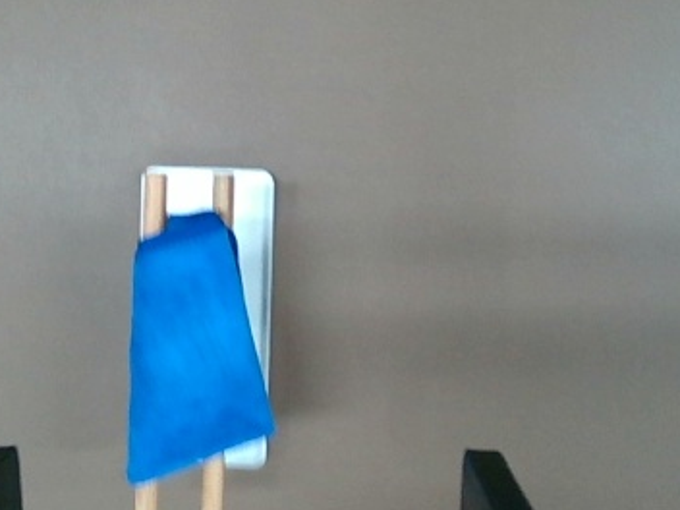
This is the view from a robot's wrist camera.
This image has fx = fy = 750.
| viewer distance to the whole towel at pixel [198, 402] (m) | 0.484 |
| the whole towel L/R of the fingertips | left |
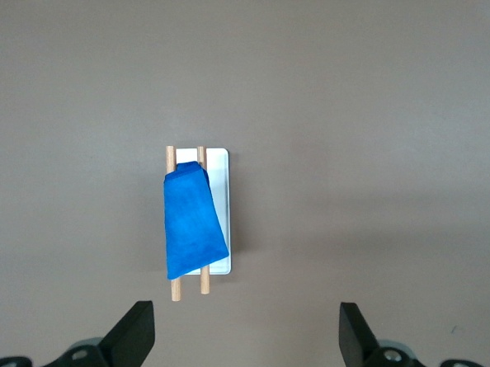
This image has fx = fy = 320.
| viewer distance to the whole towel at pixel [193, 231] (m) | 0.485 |
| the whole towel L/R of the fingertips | left |
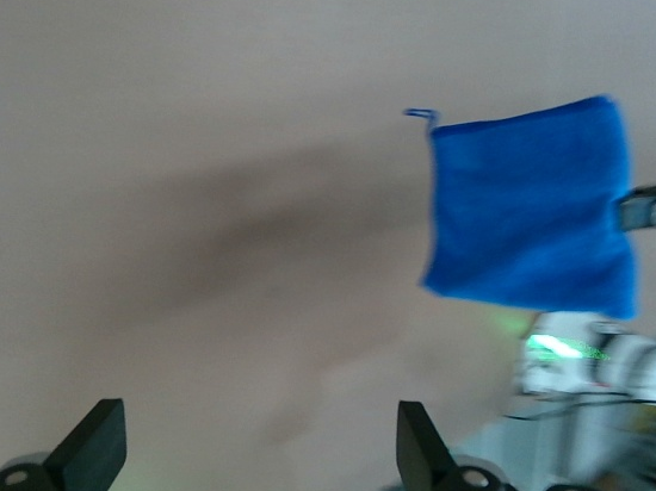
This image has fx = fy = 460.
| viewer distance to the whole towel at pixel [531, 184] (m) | 0.421 |
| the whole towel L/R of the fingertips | right |
